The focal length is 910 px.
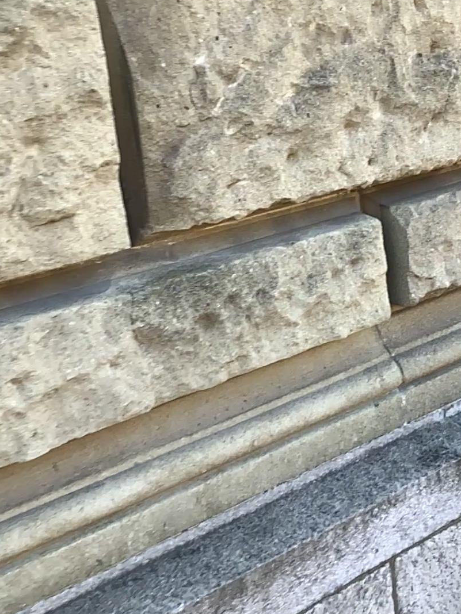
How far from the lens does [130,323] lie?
1483 mm

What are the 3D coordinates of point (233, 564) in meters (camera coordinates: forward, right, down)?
(1.59, 0.01, 0.44)

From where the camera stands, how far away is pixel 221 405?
5.59 ft

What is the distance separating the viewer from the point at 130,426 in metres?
1.62

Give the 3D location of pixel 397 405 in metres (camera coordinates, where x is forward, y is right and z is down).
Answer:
(1.92, 0.35, 0.21)

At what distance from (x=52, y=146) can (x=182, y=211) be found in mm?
262

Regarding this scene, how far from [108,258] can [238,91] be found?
0.36 metres

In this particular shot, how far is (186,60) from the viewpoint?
149 cm

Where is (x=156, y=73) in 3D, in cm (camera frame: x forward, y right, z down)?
(147, -12, -38)

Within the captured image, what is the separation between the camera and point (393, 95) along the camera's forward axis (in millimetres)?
1712

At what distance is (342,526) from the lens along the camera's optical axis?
66.9 inches

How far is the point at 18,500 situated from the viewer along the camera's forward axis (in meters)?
1.49

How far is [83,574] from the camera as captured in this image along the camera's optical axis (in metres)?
1.56

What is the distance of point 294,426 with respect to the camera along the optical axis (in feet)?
5.82
